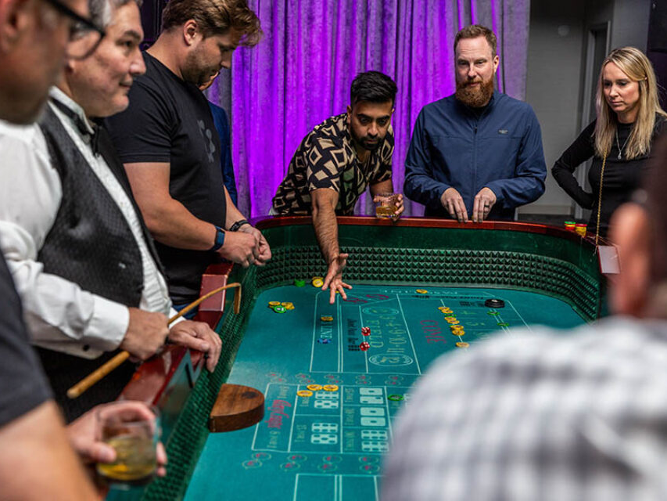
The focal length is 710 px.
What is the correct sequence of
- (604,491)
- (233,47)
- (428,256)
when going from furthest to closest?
(428,256) > (233,47) > (604,491)

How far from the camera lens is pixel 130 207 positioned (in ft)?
5.19

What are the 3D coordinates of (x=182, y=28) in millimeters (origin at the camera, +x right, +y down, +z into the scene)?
(-484, -712, 2288)

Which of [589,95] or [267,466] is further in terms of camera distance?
[589,95]

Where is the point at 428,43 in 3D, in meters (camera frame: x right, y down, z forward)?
(0.76, -1.64, 5.63)

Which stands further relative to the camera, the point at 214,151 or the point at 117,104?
the point at 214,151

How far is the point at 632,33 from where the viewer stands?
6.55m

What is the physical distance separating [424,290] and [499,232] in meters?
0.48

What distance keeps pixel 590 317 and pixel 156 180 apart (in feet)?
5.44

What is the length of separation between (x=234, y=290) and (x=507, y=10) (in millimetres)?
4217

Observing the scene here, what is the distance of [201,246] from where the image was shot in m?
2.32

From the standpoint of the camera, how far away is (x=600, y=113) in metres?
3.27

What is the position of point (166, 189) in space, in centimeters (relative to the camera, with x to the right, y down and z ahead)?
(-50, -19, 216)

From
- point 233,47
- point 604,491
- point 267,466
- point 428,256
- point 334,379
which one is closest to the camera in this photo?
point 604,491

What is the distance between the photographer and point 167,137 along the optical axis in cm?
219

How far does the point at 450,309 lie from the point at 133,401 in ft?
5.71

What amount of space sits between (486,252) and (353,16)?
3061 millimetres

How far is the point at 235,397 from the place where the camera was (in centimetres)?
183

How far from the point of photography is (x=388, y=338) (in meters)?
2.42

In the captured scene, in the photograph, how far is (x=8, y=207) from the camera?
1.22 m

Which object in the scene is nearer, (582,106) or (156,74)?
(156,74)

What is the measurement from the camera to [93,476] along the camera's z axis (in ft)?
3.36

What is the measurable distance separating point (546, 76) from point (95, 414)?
7.46 meters
